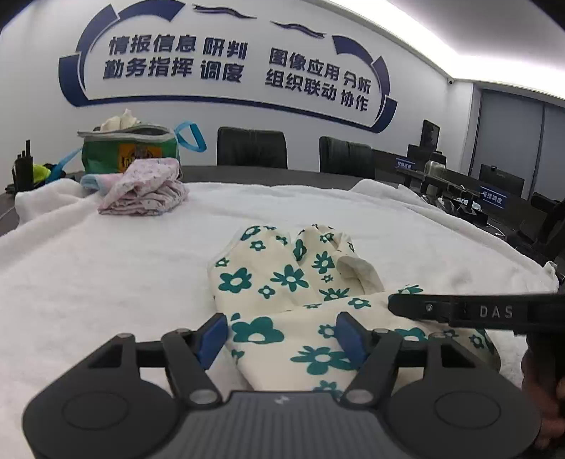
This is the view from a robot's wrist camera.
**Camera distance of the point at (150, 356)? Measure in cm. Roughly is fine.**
Depth: 8 centimetres.

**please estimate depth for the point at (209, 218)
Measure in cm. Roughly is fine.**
About 41 centimetres from the camera.

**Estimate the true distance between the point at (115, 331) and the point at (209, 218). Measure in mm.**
It comes to 267 millimetres.

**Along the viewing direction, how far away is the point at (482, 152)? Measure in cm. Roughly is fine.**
It's about 332 centimetres away.

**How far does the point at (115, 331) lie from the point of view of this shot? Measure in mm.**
Close to 161 millimetres.

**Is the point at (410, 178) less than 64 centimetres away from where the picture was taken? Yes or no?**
no

